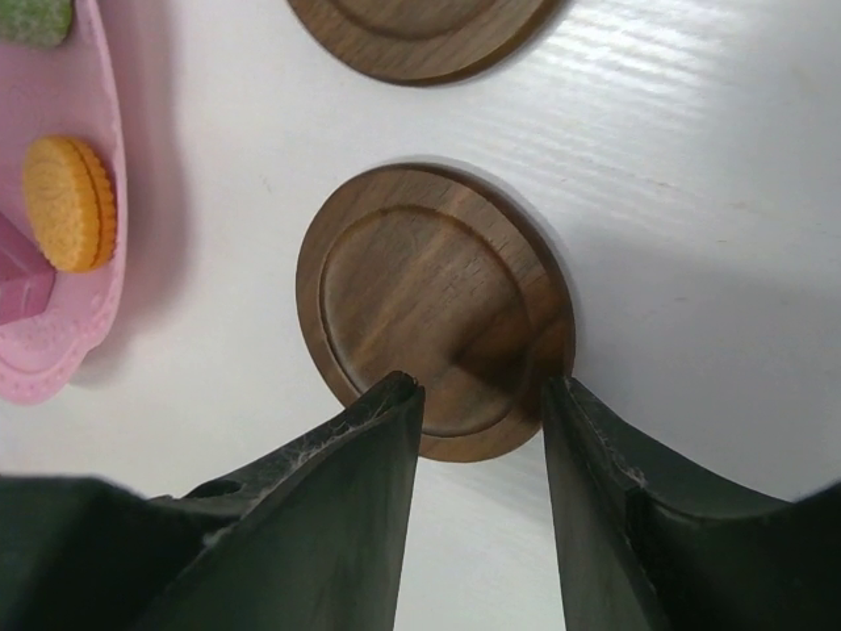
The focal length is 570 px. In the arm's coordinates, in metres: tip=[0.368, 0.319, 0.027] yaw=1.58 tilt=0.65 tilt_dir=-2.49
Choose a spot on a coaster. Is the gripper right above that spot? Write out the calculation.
Coaster: at (435, 309)
Where the gripper would land: (494, 369)
Offset right in the image ≈ -0.019 m
Offset up in the image ≈ 0.014 m
Image right, in the arm's axes = (cos(yaw), sin(yaw)) = (cos(1.58), sin(1.58)) = (-0.009, 1.000)
Image up, in the arm's axes = (-sin(yaw), cos(yaw)) = (-1.000, -0.009)
Move = offset right × image right + offset up × image up = -0.019 × (-0.009, 1.000) + 0.014 × (-1.000, -0.009) = (-0.014, -0.019) m
Goal = tip + move = (0.368, 0.319) + (-0.014, -0.019) = (0.354, 0.300) m
Length of the move = √((-0.014)² + (-0.019)²) = 0.024 m
Lined up (within 0.02 m)? 0.024 ≥ 0.02, so no
